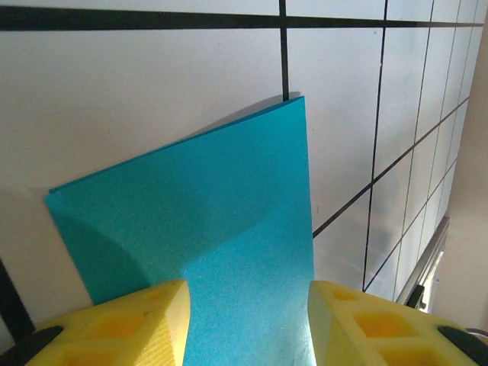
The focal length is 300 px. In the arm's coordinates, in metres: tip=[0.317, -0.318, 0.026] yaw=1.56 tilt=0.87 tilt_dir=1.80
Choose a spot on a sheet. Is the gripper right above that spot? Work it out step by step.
Sheet: at (229, 229)
Where the gripper would land: (212, 275)
Offset right in the image ≈ 0.008 m
Offset up in the image ≈ 0.015 m
Image right, in the arm's axes = (cos(yaw), sin(yaw)) = (cos(1.56), sin(1.56)) = (0.011, 1.000)
Image up, in the arm's axes = (-sin(yaw), cos(yaw)) = (-1.000, 0.011)
Move = offset right · image right + offset up · image up = 0.008 · (0.011, 1.000) + 0.015 · (-1.000, 0.011) = (-0.015, 0.008) m
New position = tip + move = (0.317, -0.318) + (-0.015, 0.008) = (0.302, -0.310) m
Length of the move = √((-0.015)² + 0.008²) = 0.017 m
Lined up (within 0.02 m)? 0.017 < 0.02, so yes
